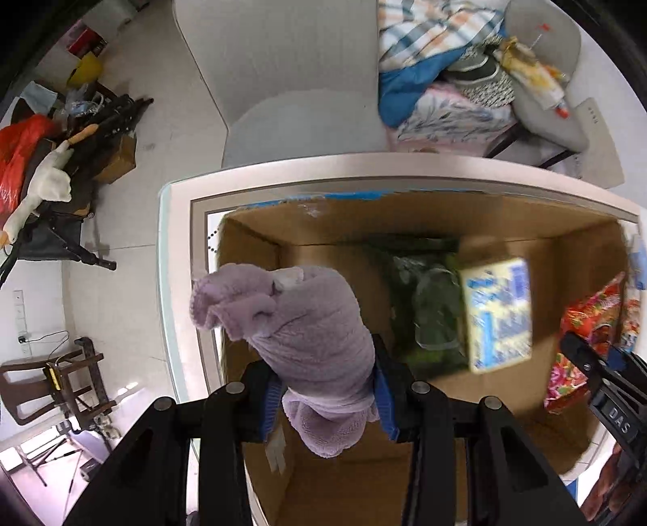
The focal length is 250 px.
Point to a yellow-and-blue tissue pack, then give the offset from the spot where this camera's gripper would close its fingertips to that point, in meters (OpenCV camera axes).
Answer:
(499, 316), offset (0.137, -0.003, 0.029)

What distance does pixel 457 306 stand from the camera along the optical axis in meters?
0.166

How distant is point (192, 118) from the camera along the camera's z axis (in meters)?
0.965

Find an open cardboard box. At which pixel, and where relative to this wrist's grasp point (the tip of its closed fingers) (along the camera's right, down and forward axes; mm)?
(259,247), offset (-46, -54, 37)

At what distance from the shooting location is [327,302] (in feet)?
0.276

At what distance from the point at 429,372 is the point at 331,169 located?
0.640ft

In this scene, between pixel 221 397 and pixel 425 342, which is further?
pixel 425 342

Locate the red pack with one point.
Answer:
[582, 324]

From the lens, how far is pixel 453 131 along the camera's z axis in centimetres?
68.5

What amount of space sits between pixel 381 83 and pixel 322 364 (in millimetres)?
692

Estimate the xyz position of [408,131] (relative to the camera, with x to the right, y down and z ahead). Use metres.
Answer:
(0.282, -0.490, 0.710)

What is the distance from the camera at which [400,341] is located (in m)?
0.182

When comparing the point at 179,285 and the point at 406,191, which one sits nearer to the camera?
the point at 406,191

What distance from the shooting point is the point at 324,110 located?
0.481 m

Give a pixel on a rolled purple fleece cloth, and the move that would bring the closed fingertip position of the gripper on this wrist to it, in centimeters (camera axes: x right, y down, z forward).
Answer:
[299,324], offset (-0.8, -1.9, -5.0)

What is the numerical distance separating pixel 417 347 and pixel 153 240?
125.4 centimetres

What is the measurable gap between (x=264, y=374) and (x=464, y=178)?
24.2 centimetres

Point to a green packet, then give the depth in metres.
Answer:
(428, 316), 0.165 metres

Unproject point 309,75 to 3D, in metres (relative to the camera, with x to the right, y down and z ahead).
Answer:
(-0.036, -0.443, 0.416)

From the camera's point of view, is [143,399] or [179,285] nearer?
[179,285]

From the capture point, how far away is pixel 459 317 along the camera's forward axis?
16.6cm

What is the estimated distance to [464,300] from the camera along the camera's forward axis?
6.67 inches
